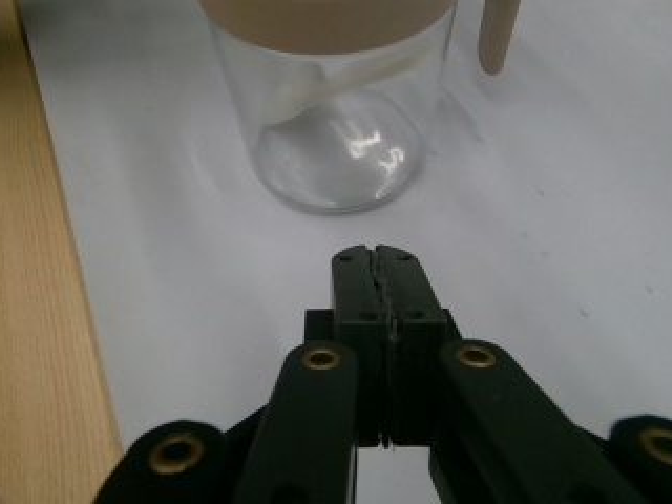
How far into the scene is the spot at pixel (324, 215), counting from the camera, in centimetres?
That's 18.5 cm.

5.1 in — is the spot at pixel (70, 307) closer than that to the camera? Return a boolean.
false

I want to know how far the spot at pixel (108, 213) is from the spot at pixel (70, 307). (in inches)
Around 1.6 in, point to point.

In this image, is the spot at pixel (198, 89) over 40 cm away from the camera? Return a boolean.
false

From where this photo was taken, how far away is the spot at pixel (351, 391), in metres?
Its depth is about 0.062 m.

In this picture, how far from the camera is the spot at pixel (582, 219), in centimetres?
About 18.1 cm.

